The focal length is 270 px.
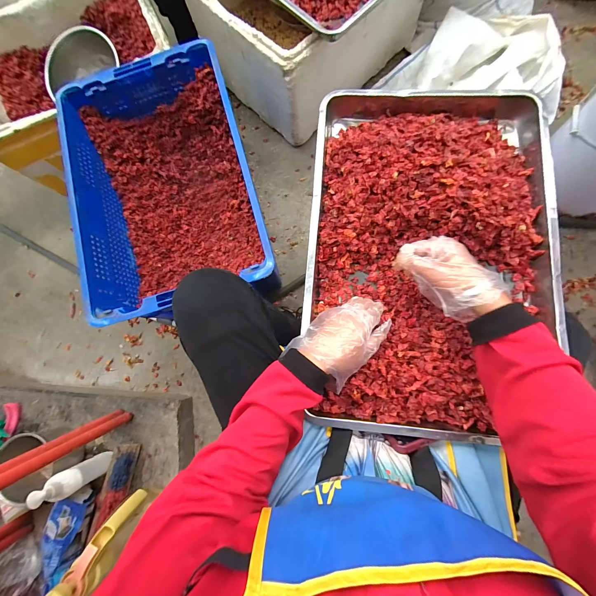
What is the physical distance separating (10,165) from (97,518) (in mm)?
1042

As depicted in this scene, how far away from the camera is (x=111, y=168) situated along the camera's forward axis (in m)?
0.798

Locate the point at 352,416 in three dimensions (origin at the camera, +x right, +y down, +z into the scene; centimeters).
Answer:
(8.3, 18.1, 41.5)

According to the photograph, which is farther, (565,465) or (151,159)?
(151,159)

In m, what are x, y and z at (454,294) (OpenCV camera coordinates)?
(0.199, -0.005, 0.342)

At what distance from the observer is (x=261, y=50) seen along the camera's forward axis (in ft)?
2.265

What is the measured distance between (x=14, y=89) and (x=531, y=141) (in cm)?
148.2

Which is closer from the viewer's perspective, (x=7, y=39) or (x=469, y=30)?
(x=469, y=30)

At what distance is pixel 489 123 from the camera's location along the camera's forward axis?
20.07 inches

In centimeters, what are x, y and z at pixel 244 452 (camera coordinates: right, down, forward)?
(-6.2, 17.9, 31.3)

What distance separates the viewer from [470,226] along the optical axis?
0.431 meters

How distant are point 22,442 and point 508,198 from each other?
1.177 m

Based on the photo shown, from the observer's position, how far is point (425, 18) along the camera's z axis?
926mm

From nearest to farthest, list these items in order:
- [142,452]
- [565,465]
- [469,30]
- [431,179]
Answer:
[565,465] < [431,179] < [142,452] < [469,30]

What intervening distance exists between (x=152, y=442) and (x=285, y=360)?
60.7cm

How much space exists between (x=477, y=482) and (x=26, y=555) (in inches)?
40.77

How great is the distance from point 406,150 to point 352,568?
513 mm

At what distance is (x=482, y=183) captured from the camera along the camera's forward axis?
42.3 cm

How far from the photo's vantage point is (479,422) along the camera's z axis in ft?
1.305

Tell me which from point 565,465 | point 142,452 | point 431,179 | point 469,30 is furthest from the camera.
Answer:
point 469,30

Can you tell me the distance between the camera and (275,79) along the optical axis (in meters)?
0.744

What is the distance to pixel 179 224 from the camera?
88.8cm

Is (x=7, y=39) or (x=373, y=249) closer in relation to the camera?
(x=373, y=249)
